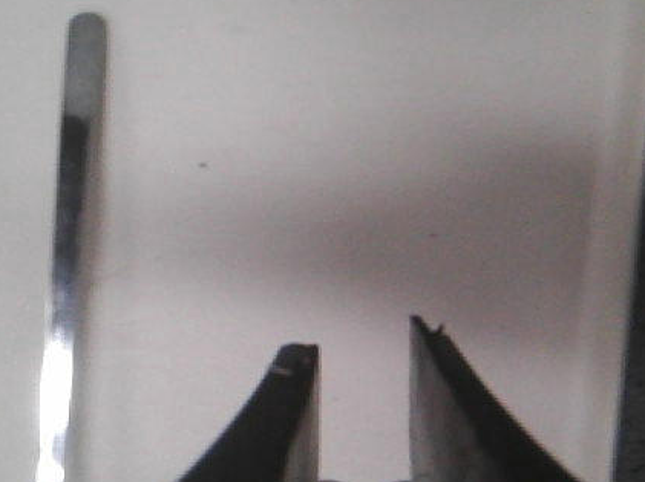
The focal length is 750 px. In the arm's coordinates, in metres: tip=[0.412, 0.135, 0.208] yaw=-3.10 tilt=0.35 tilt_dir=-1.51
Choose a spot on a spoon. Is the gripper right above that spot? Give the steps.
Spoon: pixel (86, 32)
Going straight down, the gripper lands at: (374, 306)
Error right in the picture ≈ -0.072 m
Error up in the picture ≈ 0.074 m
Picture right, in the arm's axes = (cos(yaw), sin(yaw)) = (cos(-3.10), sin(-3.10)) = (-0.999, -0.042)
Picture up, in the arm's axes = (-sin(yaw), cos(yaw)) = (0.042, -0.999)
Move = error right × picture right + error up × picture up = -0.072 × (-0.999, -0.042) + 0.074 × (0.042, -0.999) = (0.075, -0.071) m
New position = tip + move = (0.412, 0.135) + (0.075, -0.071) = (0.487, 0.064) m
Distance to move = √(0.075² + (-0.071)²) = 0.103 m
Lined up (within 0.02 m)? 0.103 ≥ 0.02, so no
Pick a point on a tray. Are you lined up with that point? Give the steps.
Tray: pixel (382, 72)
Going straight down, the gripper lands at: (374, 306)
Error right in the picture ≈ 0.004 m
Error up in the picture ≈ 0.063 m
Picture right, in the arm's axes = (cos(yaw), sin(yaw)) = (cos(-3.10), sin(-3.10)) = (-0.999, -0.042)
Picture up, in the arm's axes = (-sin(yaw), cos(yaw)) = (0.042, -0.999)
Move = error right × picture right + error up × picture up = 0.004 × (-0.999, -0.042) + 0.063 × (0.042, -0.999) = (-0.001, -0.063) m
New position = tip + move = (0.412, 0.135) + (-0.001, -0.063) = (0.411, 0.072) m
Distance to move = √((-0.001)² + (-0.063)²) = 0.063 m
Lined up (within 0.02 m)? 0.063 ≥ 0.02, so no
